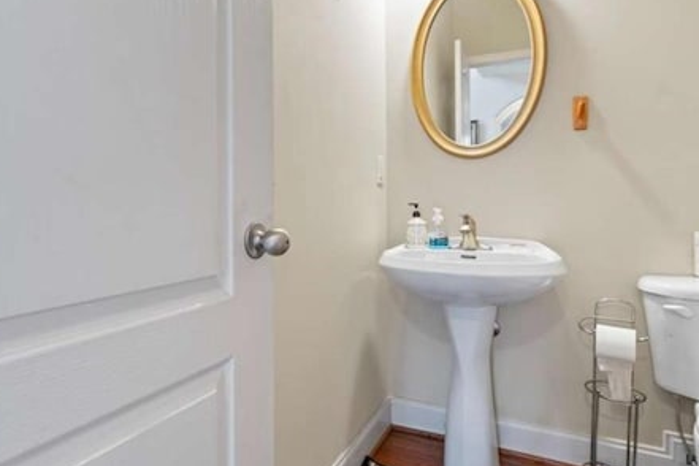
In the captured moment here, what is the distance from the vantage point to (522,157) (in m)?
1.78

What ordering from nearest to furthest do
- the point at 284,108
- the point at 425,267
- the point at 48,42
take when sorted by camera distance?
1. the point at 48,42
2. the point at 284,108
3. the point at 425,267

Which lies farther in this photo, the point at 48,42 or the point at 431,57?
the point at 431,57

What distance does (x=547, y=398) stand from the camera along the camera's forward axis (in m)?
1.79

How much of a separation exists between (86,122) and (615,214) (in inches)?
66.9

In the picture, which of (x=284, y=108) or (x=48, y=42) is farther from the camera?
(x=284, y=108)

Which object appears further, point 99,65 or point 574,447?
point 574,447

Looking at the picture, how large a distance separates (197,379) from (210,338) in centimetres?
6

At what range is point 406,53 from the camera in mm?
1915

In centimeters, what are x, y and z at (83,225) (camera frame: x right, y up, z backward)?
(-28, 1, -46)

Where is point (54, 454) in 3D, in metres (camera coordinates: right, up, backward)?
(-0.30, -0.22, -0.45)

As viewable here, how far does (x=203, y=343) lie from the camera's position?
635 mm

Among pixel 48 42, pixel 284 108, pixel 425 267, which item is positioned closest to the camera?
pixel 48 42

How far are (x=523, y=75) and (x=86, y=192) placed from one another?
1.67 m

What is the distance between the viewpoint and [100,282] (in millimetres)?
487

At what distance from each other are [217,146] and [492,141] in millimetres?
1377

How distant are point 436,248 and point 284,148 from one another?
760 mm

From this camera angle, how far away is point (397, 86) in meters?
1.94

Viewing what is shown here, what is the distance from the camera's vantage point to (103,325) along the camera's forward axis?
49 centimetres

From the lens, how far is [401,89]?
1.93 m

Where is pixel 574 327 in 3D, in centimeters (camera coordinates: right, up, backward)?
(80, -34, -175)

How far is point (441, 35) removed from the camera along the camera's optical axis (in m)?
1.86

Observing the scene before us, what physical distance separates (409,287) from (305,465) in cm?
61
